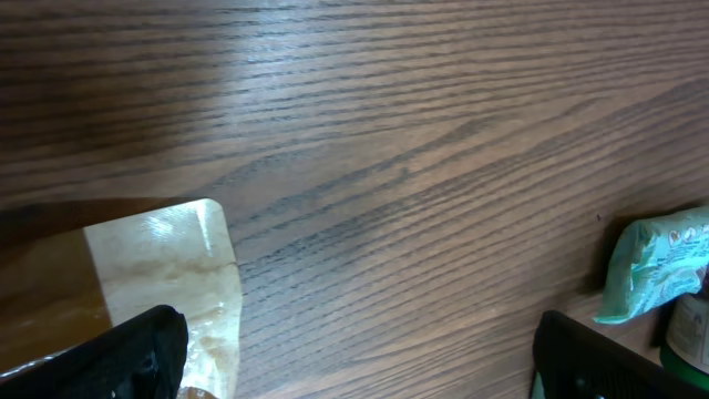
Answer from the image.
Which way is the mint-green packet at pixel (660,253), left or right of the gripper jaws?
Hmm, right.

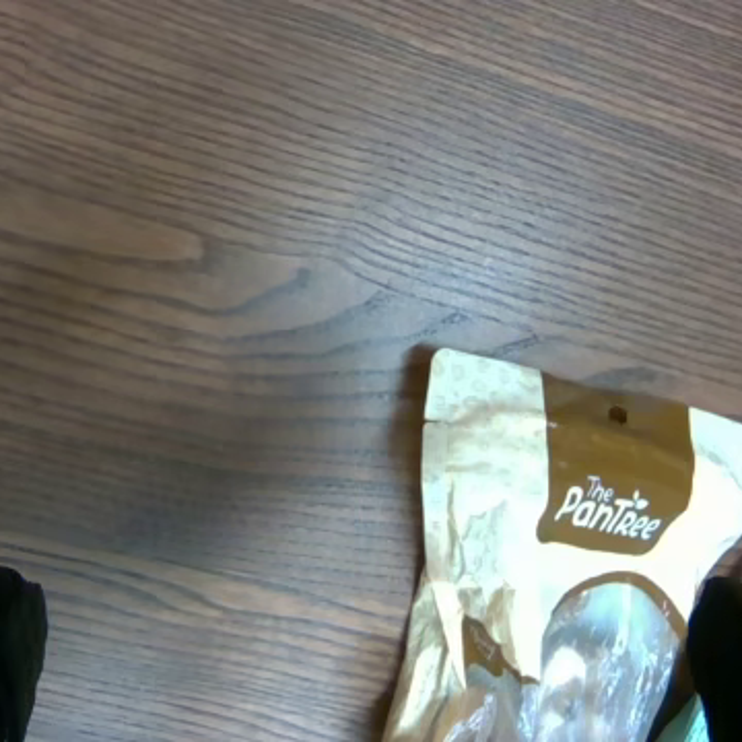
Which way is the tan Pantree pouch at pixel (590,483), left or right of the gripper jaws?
Hmm, right.

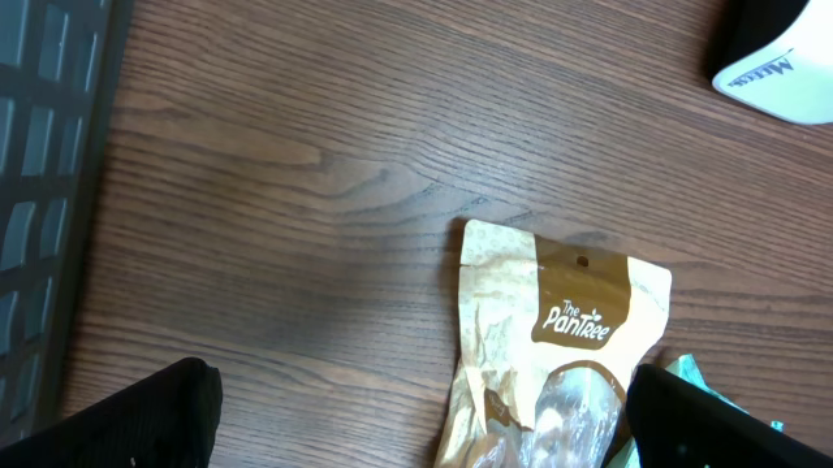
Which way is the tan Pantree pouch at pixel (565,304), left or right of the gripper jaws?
Hmm, right.

